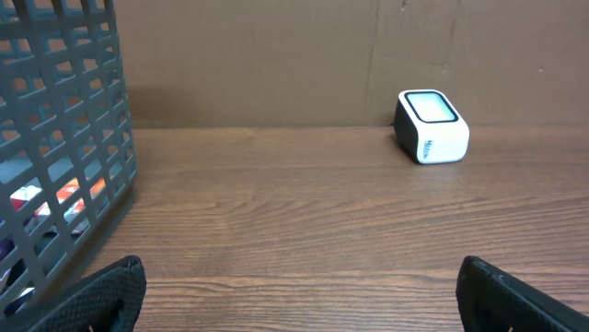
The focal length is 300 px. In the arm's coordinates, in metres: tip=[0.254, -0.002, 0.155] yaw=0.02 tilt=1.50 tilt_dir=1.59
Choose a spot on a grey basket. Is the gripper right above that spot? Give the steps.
Grey basket: pixel (66, 139)
Where the gripper would land: below the picture
Offset right in the picture ≈ -0.183 m
Offset up in the picture ≈ 0.152 m
Picture right, in the arm's axes = (cos(yaw), sin(yaw)) = (cos(0.02), sin(0.02)) = (1.000, 0.020)
Picture up, in the arm's axes = (-sin(yaw), cos(yaw)) = (-0.020, 1.000)
Move = offset right * picture right + offset up * picture up = -0.183 * (1.000, 0.020) + 0.152 * (-0.020, 1.000) = (-0.186, 0.148) m
Goal = tip + move = (0.254, -0.002) + (-0.186, 0.148) = (0.068, 0.146) m
Distance to move = sqrt((-0.186)^2 + 0.148^2) = 0.238 m
Lined up (within 0.02 m)? 0.238 >= 0.02, so no
